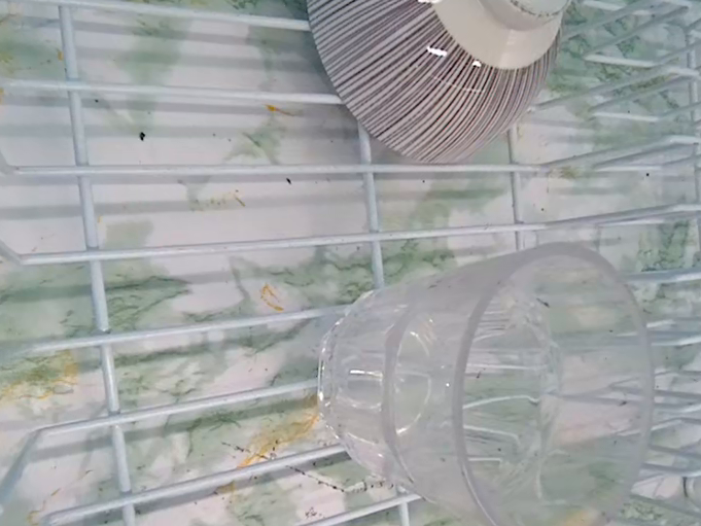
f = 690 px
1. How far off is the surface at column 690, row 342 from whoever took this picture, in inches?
17.0
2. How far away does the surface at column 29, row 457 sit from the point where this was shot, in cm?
22.6
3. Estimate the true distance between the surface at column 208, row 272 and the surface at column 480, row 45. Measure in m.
0.124
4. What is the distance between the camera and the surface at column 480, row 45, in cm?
25.7
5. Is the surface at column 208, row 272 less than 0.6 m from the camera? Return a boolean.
True
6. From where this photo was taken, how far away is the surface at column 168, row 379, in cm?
25.7
